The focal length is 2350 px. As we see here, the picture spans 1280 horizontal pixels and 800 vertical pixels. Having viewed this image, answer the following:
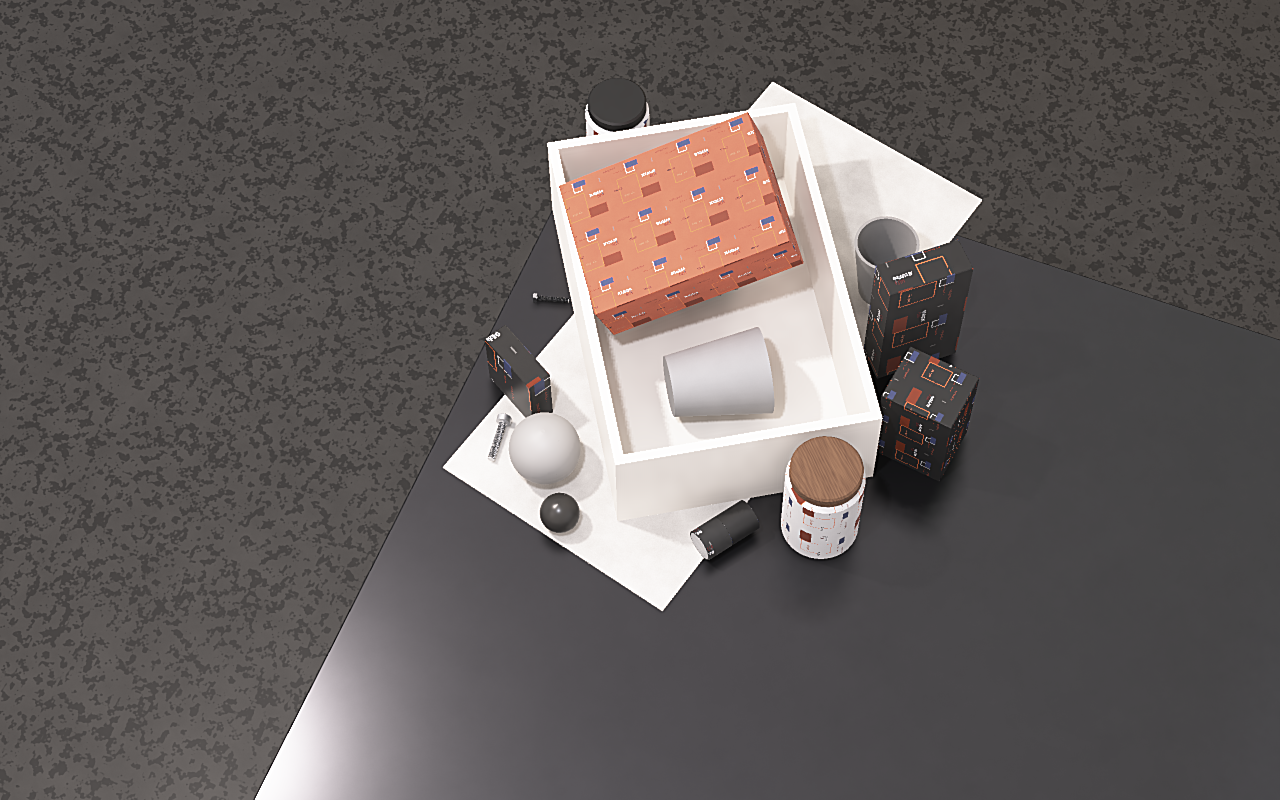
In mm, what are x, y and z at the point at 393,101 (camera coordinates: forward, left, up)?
(3505, 367, 445)

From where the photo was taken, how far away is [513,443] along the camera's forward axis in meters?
2.32

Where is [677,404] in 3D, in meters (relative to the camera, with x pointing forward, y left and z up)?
(2.331, -0.037, -0.004)

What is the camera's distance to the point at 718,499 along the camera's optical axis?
2.34 metres

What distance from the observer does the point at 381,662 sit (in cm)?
226.5

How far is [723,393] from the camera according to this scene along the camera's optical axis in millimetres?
2326

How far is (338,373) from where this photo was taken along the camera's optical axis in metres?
3.28

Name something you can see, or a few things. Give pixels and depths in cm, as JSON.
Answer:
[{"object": "box", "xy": [680, 224], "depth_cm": 231.5}, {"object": "jar", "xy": [823, 497], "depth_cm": 220.7}]

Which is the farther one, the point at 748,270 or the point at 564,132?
the point at 564,132

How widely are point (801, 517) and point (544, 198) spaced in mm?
1274

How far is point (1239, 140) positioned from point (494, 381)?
1.51 meters

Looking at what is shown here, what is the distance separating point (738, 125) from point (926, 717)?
607 millimetres

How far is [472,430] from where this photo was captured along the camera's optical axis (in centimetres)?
238.9

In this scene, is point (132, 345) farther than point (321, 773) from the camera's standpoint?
Yes

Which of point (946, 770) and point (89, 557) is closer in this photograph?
point (946, 770)

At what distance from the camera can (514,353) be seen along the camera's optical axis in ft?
7.67

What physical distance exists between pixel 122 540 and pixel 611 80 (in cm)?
110.3

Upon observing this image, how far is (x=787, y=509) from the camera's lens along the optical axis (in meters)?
2.27
